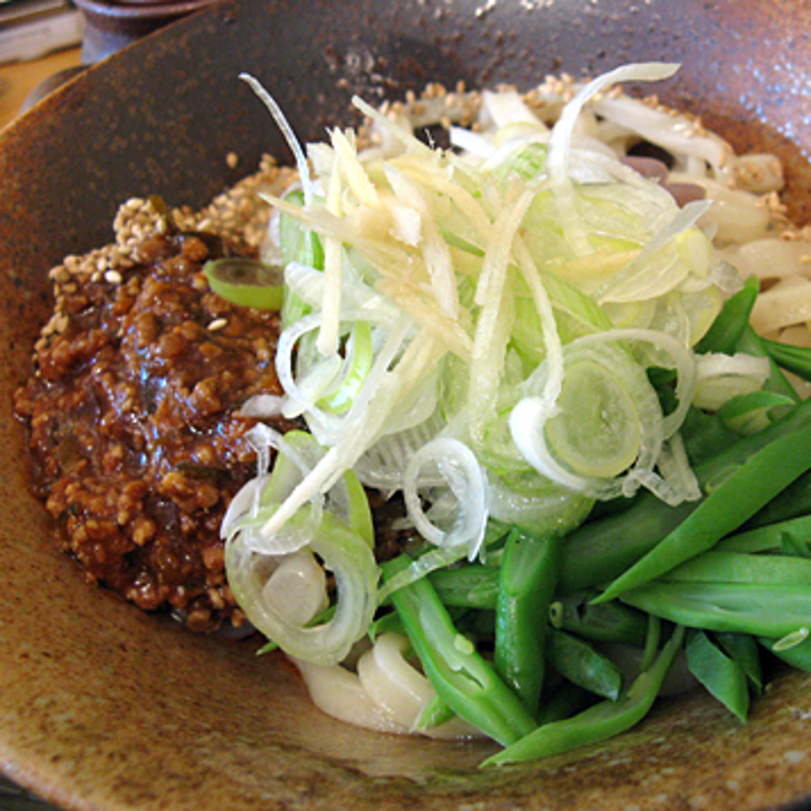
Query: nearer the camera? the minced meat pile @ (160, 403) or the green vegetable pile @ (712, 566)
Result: green vegetable pile
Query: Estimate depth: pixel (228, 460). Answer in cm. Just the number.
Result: 18.3
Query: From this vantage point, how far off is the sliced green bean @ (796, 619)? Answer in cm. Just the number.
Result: 14.4
